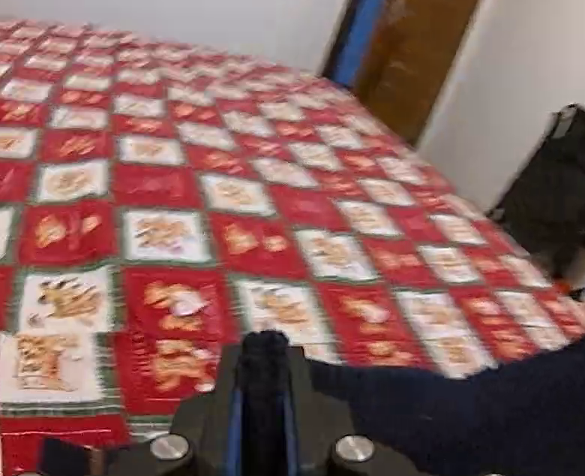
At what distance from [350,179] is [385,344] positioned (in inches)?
12.99

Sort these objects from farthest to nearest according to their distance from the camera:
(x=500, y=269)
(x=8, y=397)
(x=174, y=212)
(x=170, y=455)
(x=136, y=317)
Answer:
1. (x=500, y=269)
2. (x=174, y=212)
3. (x=136, y=317)
4. (x=8, y=397)
5. (x=170, y=455)

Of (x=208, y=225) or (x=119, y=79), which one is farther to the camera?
(x=119, y=79)

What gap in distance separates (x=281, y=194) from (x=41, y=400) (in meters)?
0.370

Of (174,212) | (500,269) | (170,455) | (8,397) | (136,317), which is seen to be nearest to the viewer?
(170,455)

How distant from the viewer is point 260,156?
60.6cm

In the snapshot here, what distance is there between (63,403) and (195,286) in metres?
0.149

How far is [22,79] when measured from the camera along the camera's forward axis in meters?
0.578

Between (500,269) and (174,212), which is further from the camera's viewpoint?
(500,269)

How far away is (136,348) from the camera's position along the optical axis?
28.1cm

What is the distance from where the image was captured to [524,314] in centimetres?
50.9

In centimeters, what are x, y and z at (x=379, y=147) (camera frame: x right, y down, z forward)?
(16.3, -16.9, 84.1)

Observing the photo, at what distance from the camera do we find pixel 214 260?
1.276 feet

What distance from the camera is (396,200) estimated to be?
65.0 centimetres

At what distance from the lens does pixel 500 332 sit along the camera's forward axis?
1.489 feet

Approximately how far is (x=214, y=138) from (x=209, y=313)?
33.5cm

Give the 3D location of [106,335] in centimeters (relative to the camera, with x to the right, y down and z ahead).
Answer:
(-12.1, 6.4, 28.0)

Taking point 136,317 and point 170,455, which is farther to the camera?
point 136,317

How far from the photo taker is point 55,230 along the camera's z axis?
1.128 ft

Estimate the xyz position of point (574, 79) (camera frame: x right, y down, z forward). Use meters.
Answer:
(1.175, -0.647, 1.561)

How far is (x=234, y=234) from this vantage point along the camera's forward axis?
43.1 cm

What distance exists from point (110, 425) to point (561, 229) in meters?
1.725

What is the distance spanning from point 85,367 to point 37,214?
0.168 metres
